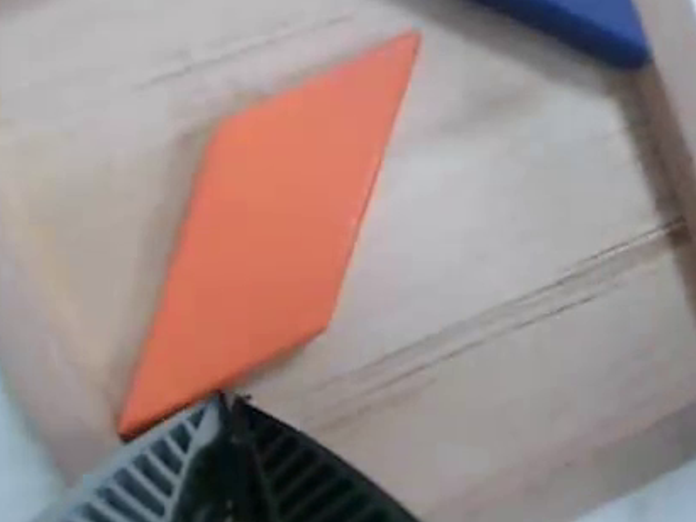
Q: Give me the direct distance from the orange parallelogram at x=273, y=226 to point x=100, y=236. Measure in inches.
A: 1.2 in
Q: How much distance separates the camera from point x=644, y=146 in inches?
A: 5.7 in
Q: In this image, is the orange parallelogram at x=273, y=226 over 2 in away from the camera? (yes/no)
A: yes
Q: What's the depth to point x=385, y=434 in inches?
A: 5.4 in
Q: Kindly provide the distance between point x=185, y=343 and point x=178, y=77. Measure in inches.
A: 1.8 in
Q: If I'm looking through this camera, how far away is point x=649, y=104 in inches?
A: 5.6 in
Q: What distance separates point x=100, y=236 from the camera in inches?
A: 5.0 in
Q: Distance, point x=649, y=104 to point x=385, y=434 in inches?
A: 3.0 in
